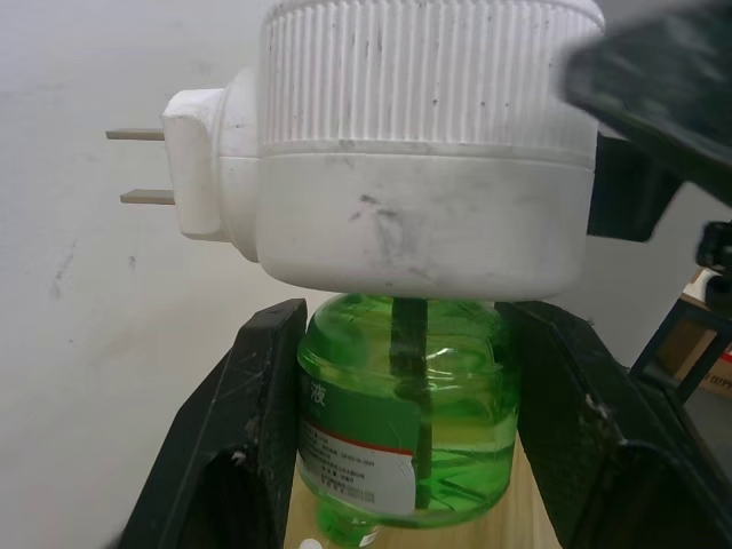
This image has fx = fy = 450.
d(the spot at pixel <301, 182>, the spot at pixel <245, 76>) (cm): 2.2
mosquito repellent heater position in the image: <418, 149>
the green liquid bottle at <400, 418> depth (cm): 6.8
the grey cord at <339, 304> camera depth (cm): not in this picture
